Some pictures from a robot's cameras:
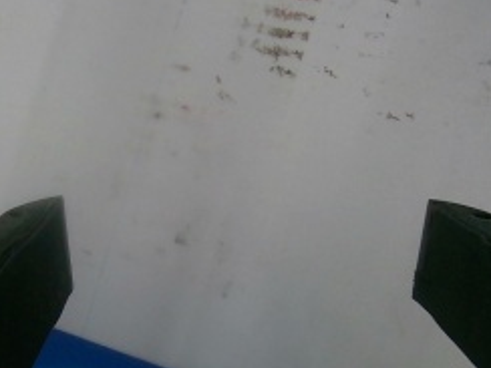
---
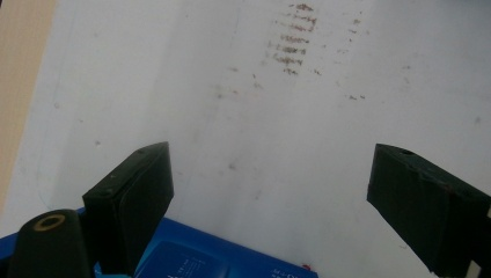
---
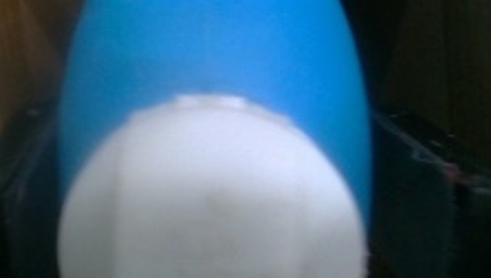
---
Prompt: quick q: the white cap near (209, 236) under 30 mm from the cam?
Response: No

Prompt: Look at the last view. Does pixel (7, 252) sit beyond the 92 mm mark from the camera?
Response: No

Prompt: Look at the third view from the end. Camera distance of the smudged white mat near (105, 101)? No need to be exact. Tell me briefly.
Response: About 253 mm from the camera.

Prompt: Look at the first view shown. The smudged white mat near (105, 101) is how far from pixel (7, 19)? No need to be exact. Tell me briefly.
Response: About 79 mm.

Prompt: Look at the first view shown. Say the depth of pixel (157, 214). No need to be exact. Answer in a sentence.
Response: I'd estimate 255 mm.

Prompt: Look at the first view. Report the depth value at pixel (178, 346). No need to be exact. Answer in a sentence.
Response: It's 258 mm away.

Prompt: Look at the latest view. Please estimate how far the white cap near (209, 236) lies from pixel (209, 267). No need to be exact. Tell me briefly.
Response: roughly 4 mm

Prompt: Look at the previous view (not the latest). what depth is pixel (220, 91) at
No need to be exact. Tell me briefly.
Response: About 262 mm.

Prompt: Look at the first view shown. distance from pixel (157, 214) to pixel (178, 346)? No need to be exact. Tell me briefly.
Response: Straight line: 81 mm.

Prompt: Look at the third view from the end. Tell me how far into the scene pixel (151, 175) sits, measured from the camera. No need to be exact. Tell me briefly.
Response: 254 mm.

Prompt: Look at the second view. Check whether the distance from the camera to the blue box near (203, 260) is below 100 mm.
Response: No

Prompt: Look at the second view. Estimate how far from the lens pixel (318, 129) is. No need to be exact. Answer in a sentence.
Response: Its depth is about 255 mm.

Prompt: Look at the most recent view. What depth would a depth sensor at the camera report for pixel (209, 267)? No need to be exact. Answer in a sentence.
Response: That's 61 mm.

